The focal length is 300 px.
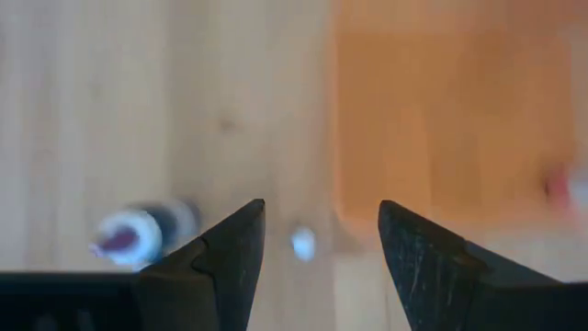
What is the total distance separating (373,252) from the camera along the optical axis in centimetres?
26.3

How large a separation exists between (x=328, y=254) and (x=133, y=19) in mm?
270

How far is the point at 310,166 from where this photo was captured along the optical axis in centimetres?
26.5

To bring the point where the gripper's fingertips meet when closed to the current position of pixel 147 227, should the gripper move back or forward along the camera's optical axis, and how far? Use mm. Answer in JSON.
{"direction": "forward", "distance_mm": 56}

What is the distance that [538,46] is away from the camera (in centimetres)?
28.6

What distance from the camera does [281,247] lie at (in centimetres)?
25.9

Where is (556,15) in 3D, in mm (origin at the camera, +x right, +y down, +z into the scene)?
(253, -145, 286)

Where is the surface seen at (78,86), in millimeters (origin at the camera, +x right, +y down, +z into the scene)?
(-187, -68, 257)

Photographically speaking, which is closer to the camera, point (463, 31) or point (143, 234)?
point (143, 234)

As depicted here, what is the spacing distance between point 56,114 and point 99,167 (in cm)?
6.0

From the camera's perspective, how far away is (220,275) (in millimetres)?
61

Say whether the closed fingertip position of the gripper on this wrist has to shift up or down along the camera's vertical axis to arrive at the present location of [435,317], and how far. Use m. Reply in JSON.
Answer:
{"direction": "down", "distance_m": 0.018}

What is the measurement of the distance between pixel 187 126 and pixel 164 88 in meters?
0.039

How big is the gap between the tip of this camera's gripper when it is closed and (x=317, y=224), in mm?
157

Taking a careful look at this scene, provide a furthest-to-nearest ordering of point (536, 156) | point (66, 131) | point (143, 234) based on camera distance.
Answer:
point (536, 156), point (66, 131), point (143, 234)

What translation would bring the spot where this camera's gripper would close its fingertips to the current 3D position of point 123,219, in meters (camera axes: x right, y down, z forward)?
(-0.103, 0.011, 0.052)

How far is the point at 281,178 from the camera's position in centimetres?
26.3

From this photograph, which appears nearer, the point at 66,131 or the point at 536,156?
the point at 66,131

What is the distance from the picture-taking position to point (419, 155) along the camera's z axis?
272mm

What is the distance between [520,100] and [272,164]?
0.242m

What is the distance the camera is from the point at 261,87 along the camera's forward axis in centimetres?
26.7

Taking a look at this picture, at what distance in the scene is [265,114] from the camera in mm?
266

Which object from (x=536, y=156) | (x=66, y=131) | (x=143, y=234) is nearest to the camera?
(x=143, y=234)

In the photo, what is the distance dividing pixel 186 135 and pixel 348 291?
19.5 centimetres

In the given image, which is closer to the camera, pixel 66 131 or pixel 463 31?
pixel 66 131

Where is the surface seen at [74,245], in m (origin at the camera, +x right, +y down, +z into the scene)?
(-0.183, 0.067, 0.248)

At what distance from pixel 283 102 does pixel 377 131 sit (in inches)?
3.48
